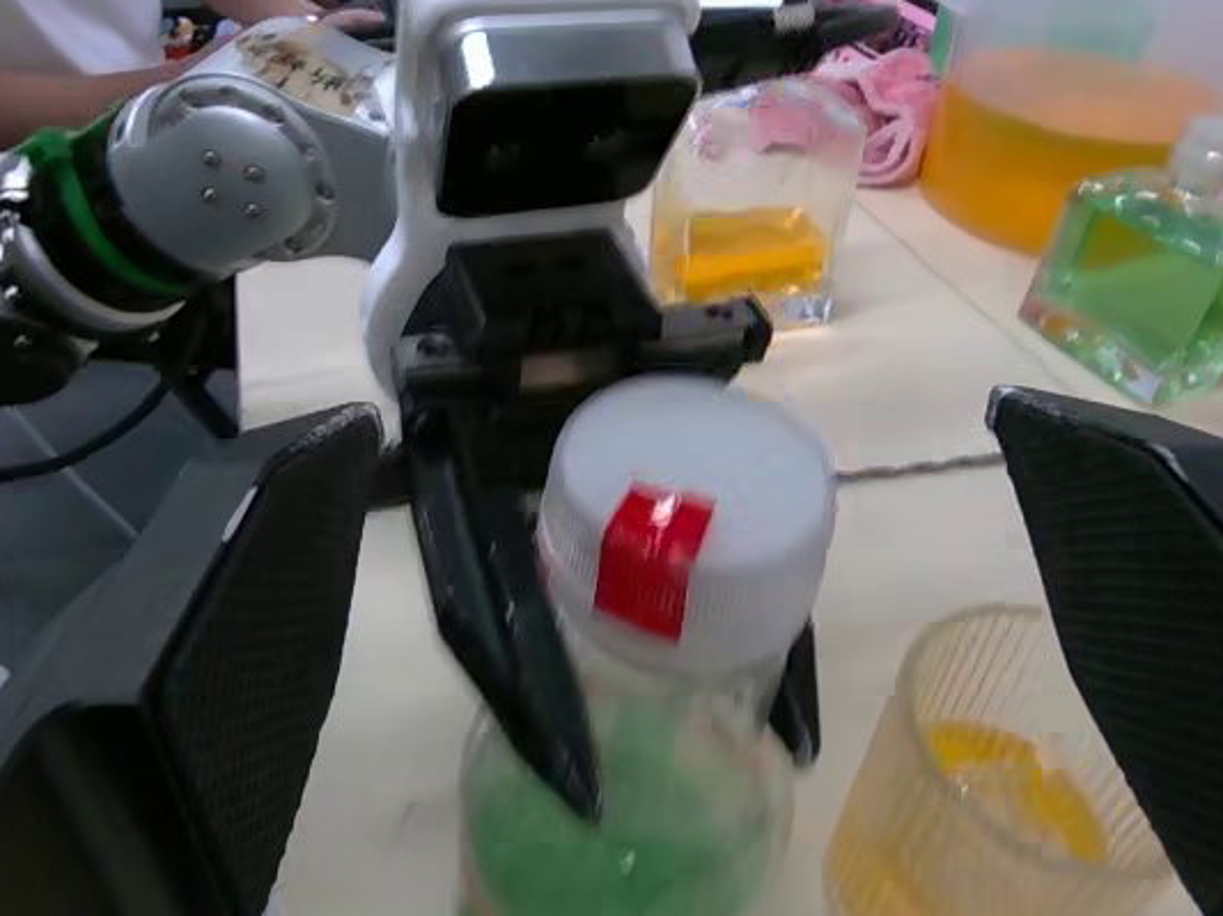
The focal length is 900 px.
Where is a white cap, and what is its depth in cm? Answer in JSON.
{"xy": [710, 458], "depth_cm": 11.9}
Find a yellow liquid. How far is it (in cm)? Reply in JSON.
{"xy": [1026, 122], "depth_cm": 51.1}
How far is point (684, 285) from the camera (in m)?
0.458
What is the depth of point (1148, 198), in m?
0.430
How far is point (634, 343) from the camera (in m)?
0.187
